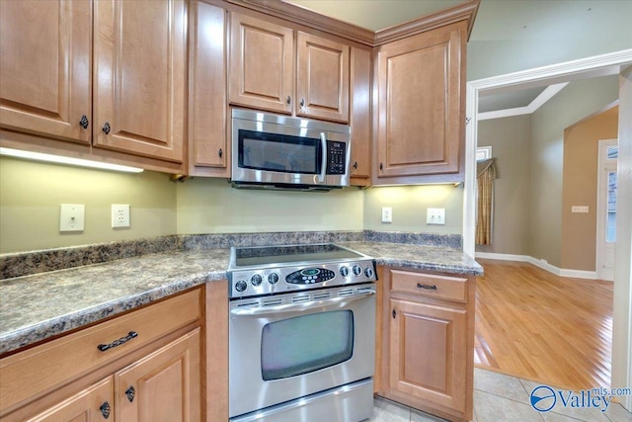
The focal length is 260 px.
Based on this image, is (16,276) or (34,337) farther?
(16,276)

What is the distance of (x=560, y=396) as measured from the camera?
1681 mm

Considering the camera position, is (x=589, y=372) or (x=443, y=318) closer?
(x=443, y=318)

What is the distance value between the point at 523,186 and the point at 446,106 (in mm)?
5293

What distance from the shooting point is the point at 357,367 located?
143 centimetres

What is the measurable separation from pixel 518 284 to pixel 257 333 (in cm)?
449

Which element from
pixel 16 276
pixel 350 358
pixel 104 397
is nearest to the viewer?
pixel 104 397

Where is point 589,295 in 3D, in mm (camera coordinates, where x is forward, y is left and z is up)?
(3498, -3710, -1141)

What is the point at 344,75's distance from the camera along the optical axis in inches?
68.6

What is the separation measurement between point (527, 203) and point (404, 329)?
224 inches

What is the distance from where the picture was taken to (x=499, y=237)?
5.74 metres

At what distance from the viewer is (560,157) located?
446 centimetres

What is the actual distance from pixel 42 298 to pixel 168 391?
0.53m

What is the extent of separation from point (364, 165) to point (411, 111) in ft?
1.50

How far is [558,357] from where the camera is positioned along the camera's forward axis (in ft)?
6.90

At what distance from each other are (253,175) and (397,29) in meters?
1.37

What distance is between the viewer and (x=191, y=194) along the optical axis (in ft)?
5.62

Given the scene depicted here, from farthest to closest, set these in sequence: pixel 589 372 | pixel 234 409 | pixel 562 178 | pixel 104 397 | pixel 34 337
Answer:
pixel 562 178
pixel 589 372
pixel 234 409
pixel 104 397
pixel 34 337

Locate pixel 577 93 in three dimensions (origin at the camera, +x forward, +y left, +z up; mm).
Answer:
(3924, -3981, 1791)

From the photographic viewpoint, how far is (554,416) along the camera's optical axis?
5.01ft

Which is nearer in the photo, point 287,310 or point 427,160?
point 287,310

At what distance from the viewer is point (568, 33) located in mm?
1780

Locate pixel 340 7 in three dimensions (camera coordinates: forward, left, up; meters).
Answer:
(2.03, -0.19, 1.60)
